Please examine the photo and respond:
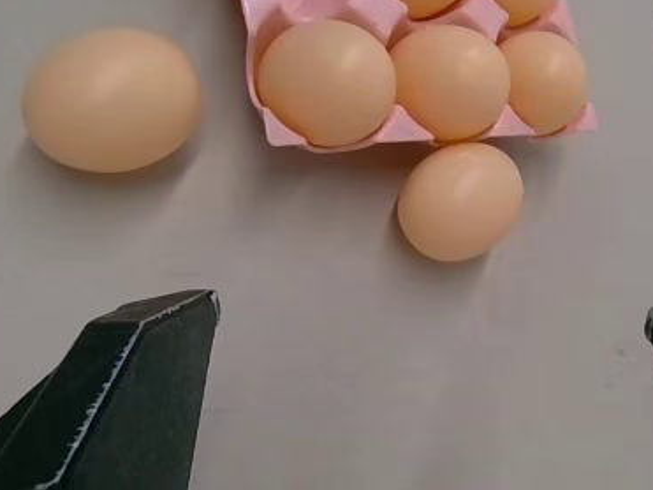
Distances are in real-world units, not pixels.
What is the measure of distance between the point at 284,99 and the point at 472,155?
6.6cm

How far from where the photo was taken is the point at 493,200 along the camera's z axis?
227mm

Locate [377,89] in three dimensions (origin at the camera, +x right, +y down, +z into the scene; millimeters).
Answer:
(16, -47, 213)

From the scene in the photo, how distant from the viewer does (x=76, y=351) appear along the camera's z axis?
0.07 m

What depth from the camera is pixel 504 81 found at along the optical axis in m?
0.23

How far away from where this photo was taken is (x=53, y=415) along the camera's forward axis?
65 millimetres

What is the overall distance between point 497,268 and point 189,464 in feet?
0.59

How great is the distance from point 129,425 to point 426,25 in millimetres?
210

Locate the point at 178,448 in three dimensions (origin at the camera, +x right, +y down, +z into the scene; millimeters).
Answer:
(-18, 25, 85)

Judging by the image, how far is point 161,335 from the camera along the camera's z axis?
81 mm

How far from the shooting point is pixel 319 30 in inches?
8.54

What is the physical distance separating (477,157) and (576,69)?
55 millimetres

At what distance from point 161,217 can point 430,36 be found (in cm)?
10.7

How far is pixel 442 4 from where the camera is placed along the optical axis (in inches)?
9.75

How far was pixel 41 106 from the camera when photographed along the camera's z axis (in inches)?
7.33

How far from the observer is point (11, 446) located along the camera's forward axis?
2.46 inches

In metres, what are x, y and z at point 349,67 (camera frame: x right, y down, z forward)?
(0.007, -0.053, 0.212)
